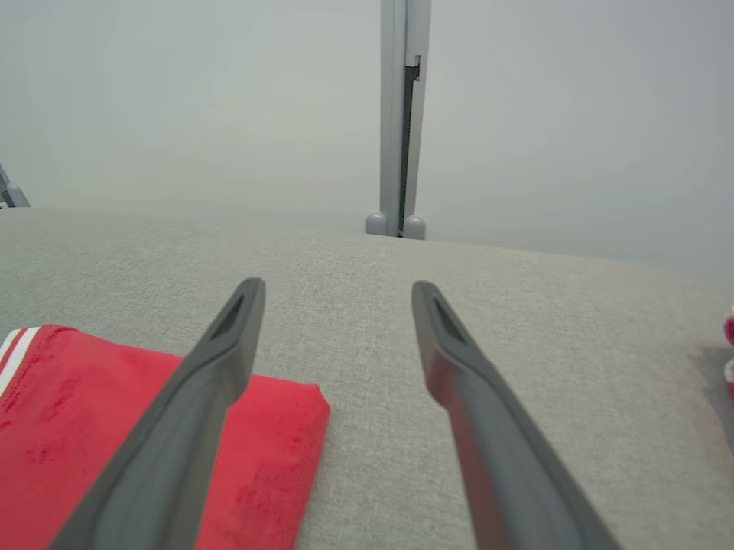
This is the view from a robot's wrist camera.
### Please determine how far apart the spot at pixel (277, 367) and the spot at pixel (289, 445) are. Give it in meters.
0.076 m.

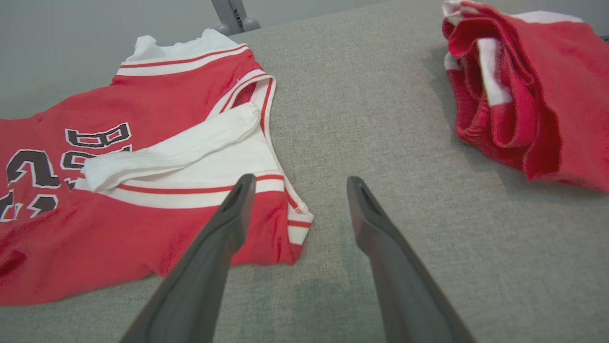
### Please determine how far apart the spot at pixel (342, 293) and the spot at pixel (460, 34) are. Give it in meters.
0.183 m.

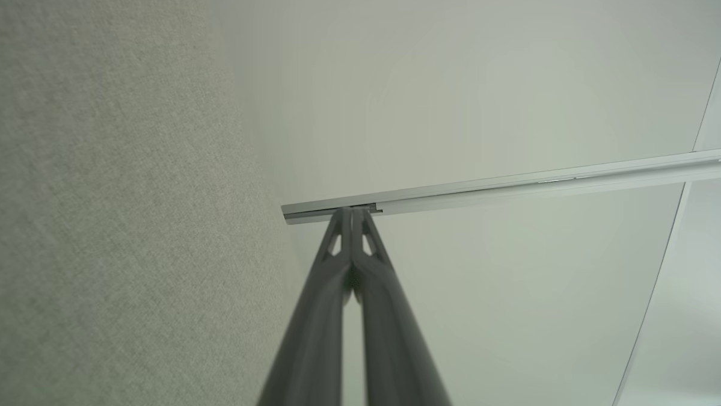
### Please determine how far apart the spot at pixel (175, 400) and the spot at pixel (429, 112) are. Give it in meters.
0.629 m.

